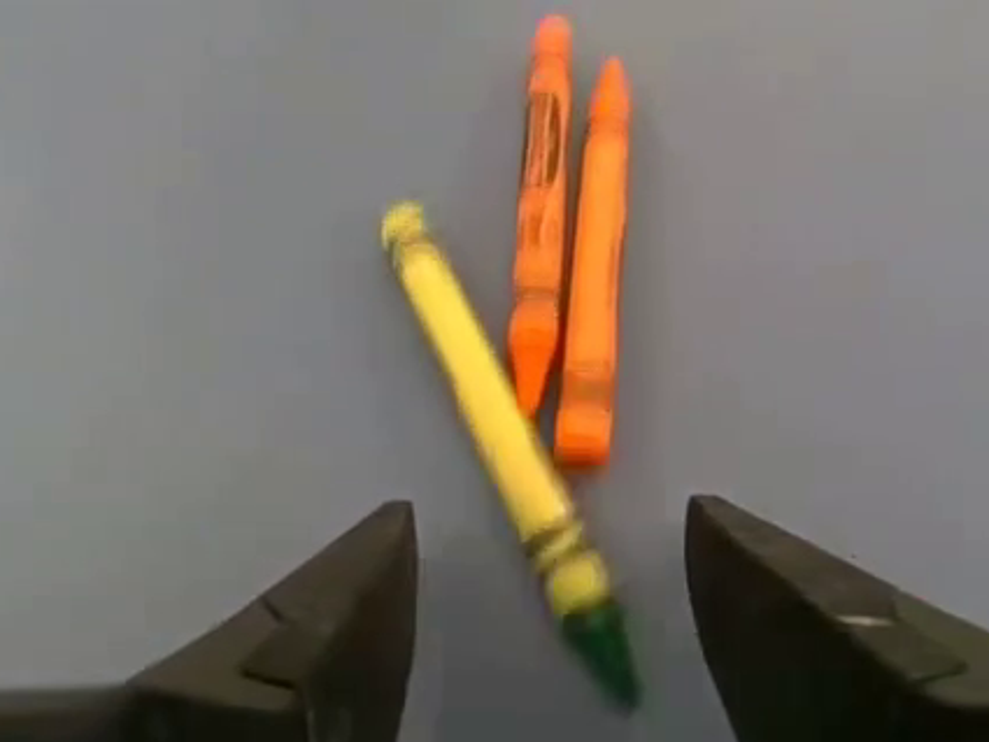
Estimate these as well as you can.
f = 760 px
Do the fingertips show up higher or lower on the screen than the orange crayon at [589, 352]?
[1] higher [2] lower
[2]
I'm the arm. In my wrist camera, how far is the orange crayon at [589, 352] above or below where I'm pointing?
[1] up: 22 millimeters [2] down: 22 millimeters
[1]
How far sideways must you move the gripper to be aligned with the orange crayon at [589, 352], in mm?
right: 8 millimeters
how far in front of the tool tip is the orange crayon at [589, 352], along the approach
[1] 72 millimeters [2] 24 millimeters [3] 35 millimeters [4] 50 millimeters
[2]
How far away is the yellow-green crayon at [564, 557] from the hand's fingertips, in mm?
3 millimeters
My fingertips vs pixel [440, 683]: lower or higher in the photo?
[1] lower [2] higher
[2]
